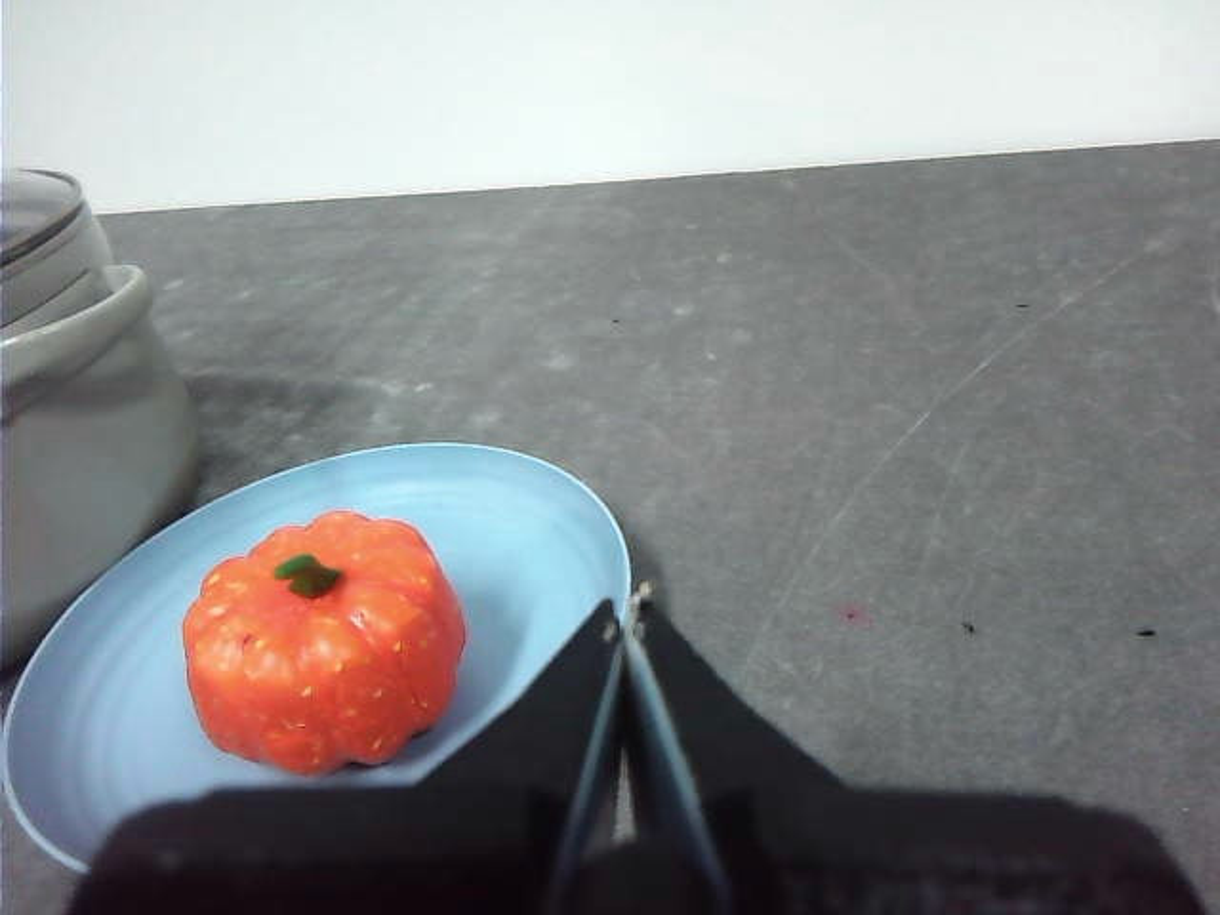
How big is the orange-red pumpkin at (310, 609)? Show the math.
True size ≈ 7.9 cm
Endpoints: (282, 527), (364, 763)
Apparent size = √((364 - 282)² + (763 - 527)²) = 250 px
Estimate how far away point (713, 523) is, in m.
0.342
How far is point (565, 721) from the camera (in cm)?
9.0
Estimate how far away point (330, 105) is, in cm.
74.6
